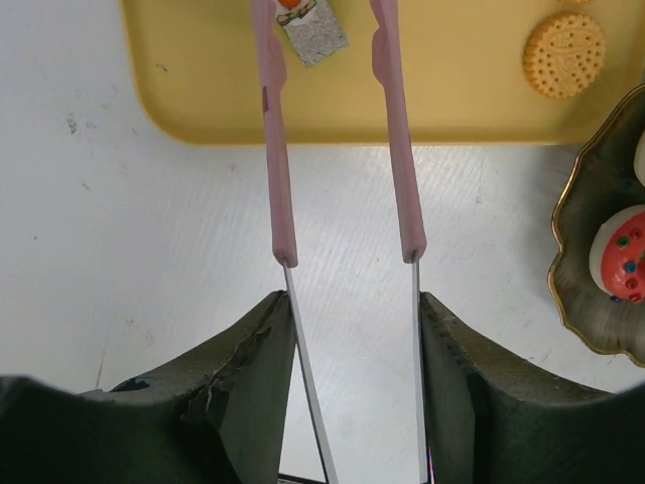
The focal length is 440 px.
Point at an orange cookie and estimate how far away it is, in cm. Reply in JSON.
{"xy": [565, 47], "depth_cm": 26.0}
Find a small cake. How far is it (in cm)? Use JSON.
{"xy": [637, 256], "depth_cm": 29.3}
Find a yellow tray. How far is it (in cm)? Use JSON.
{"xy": [474, 103], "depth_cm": 28.0}
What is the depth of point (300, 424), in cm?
38.4
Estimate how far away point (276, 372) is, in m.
0.112
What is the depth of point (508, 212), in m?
0.316
